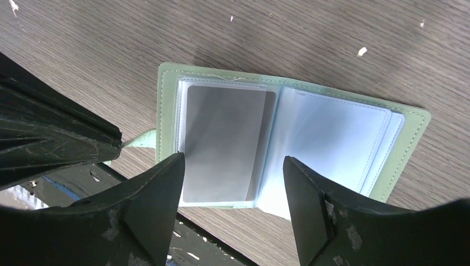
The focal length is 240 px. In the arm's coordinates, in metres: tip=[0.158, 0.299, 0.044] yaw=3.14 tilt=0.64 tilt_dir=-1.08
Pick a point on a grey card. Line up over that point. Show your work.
Grey card: at (224, 144)
Going straight down, the gripper lands at: (236, 154)
Error right in the picture ≈ -0.007 m
Error up in the picture ≈ 0.008 m
Picture right, in the arm's axes = (cos(yaw), sin(yaw)) = (cos(3.14), sin(3.14)) = (-1.000, 0.002)
Picture up, in the arm's axes = (-sin(yaw), cos(yaw)) = (-0.002, -1.000)
Move = error right × picture right + error up × picture up = -0.007 × (-1.000, 0.002) + 0.008 × (-0.002, -1.000) = (0.007, -0.008) m
Goal = tip + move = (0.158, 0.299) + (0.007, -0.008) = (0.165, 0.291) m
Length of the move = √(0.007² + (-0.008)²) = 0.011 m
Lined up to begin with (within 0.02 m)? 0.011 < 0.02, so yes
